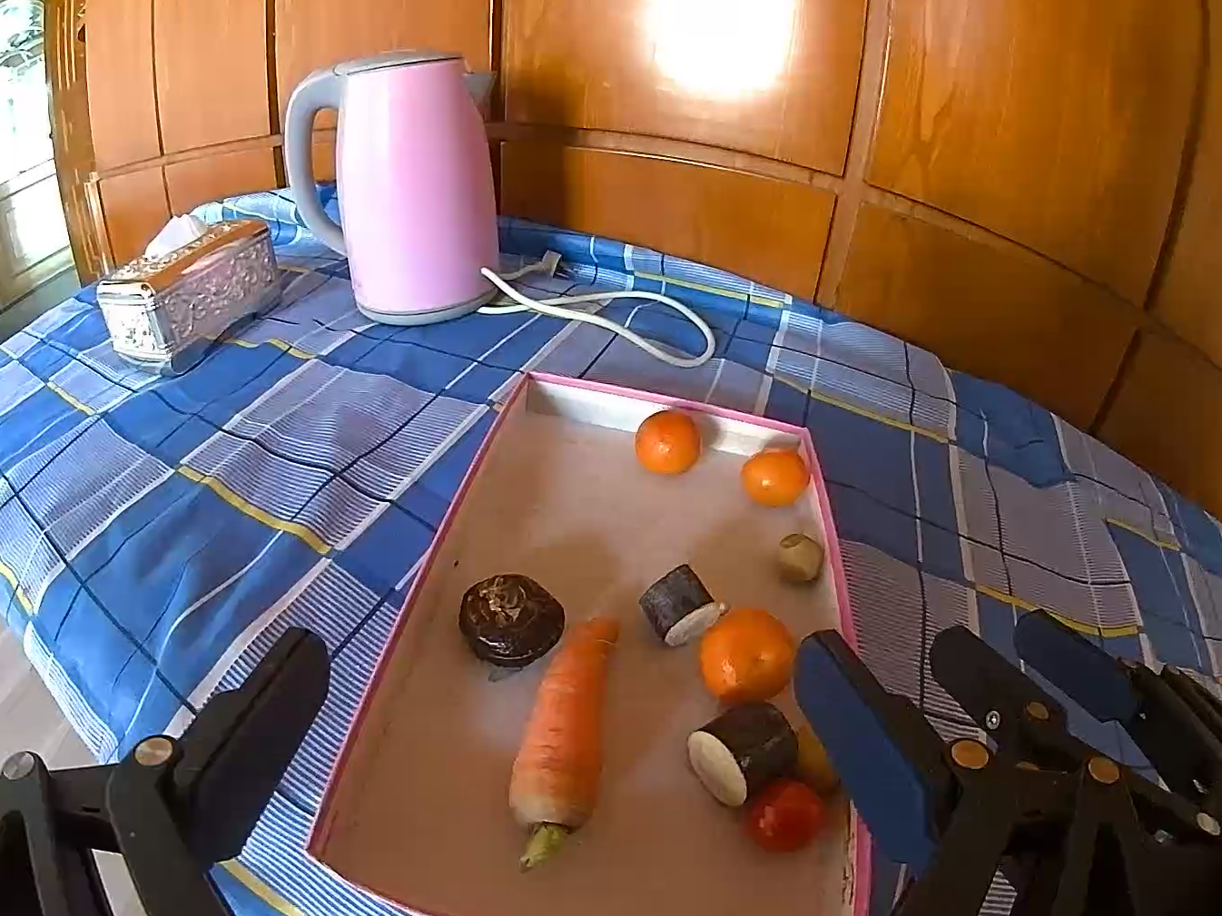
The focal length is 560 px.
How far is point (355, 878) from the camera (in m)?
0.149
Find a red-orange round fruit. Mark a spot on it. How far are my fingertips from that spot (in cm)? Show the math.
Where the fingertips would meet: pixel (558, 613), depth ≈ 13.1 cm
Red-orange round fruit: pixel (667, 438), depth ≈ 31.7 cm
Forward = object depth - fingertip depth = 31.7 - 13.1 = 18.6 cm
Right of the fingertips ≈ 6.2 cm
Down from the fingertips ≈ -5.1 cm
Straight-line distance = √(forward² + right² + down²) = √(18.6² + 6.2² + (-5.1)²) = 20.3 cm
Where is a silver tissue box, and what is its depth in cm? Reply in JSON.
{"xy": [163, 308], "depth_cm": 38.6}
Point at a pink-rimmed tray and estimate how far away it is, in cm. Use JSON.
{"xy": [556, 500], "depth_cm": 31.0}
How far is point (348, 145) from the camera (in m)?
0.390
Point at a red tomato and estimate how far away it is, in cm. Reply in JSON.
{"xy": [783, 820], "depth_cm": 15.7}
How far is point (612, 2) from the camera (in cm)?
41.3
